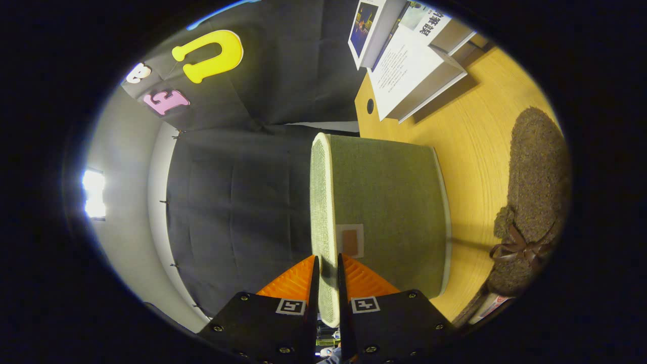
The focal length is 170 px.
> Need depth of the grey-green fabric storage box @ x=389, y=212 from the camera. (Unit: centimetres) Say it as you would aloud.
sixteen centimetres
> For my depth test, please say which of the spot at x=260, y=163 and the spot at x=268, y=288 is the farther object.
the spot at x=260, y=163
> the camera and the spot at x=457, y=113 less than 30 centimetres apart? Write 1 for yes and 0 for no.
1
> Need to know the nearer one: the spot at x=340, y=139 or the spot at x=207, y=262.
the spot at x=340, y=139
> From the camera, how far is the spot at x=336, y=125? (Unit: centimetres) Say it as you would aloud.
ninety-six centimetres
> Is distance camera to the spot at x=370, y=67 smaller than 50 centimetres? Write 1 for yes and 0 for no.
1
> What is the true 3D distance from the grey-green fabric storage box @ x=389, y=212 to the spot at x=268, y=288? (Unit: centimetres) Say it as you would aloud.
thirteen centimetres
